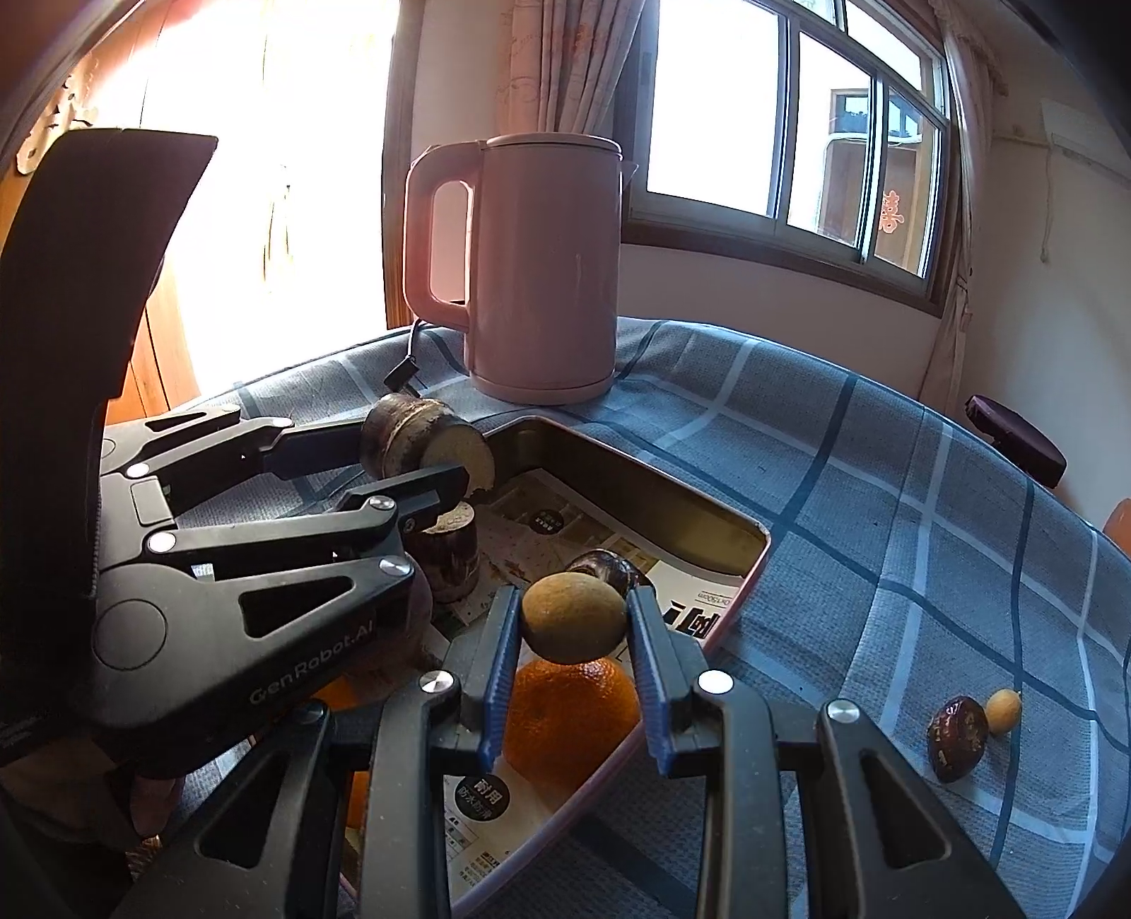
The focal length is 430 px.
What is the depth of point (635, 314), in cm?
111.4
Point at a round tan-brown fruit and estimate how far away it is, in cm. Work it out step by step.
Location: (575, 620)
Endpoints: (573, 572), (573, 663)
Size in pixels = 663 − 572 = 91 px
Real size ≈ 2.4 cm
Distance from the camera = focal length × real size / size in pixels = 430 × 2.4 / 91 = 11.3 cm
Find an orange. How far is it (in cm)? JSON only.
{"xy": [571, 712], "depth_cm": 11.2}
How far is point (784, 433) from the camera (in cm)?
33.3
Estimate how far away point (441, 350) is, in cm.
41.7
